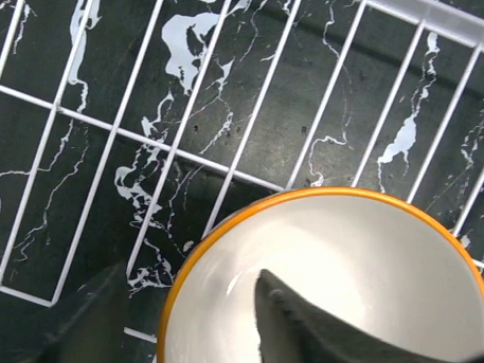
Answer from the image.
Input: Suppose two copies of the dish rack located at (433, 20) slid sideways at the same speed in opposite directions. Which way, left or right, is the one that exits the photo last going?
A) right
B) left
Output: B
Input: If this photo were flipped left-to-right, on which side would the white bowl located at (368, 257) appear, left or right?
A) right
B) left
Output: B
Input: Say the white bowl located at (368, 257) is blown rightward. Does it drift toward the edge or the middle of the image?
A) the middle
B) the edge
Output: B
